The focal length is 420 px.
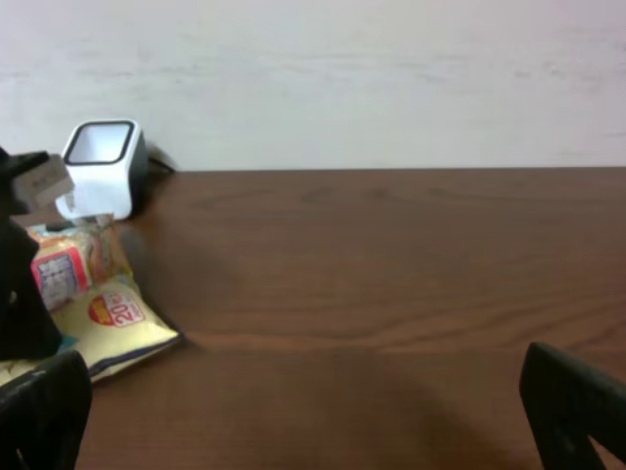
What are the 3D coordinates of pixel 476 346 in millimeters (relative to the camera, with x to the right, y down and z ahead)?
(122, 83, 321)

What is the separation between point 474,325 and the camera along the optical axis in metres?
0.339

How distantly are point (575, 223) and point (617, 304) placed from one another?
139 millimetres

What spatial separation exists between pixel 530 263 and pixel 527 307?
71mm

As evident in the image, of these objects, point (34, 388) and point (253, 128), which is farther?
point (253, 128)

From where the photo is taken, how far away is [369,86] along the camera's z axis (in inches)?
21.88

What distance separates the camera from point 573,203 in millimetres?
518

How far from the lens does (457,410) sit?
274 millimetres

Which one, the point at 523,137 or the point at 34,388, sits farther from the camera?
the point at 523,137

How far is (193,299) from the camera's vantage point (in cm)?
36.9

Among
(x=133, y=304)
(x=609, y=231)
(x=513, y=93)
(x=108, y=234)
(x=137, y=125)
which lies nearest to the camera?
(x=133, y=304)

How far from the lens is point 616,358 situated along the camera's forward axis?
311 mm

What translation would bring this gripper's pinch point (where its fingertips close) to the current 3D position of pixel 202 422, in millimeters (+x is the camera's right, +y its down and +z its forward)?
(-67, 85, 171)

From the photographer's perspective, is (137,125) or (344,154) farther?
(344,154)

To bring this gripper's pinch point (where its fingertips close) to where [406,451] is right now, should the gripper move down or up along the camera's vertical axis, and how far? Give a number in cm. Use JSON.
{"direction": "down", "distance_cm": 9.3}

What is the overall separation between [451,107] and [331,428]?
1.499 ft

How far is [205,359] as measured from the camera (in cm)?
31.1

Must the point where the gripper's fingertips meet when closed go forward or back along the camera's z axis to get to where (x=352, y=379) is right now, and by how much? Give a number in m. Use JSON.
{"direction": "forward", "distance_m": 0.201}

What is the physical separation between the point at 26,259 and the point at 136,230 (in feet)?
0.846

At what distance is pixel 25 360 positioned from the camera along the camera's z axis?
0.815 ft

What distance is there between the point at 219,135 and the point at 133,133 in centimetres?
12.0

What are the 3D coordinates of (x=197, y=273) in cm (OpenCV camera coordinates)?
(-11.1, 3.7, 40.1)

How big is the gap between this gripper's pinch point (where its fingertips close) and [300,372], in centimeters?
21.5

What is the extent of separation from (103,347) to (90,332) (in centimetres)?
1.6

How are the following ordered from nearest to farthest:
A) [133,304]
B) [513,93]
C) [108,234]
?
[133,304]
[108,234]
[513,93]

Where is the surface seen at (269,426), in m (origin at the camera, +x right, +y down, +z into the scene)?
(-0.028, 0.120, 0.265)

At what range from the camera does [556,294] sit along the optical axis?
37.2cm
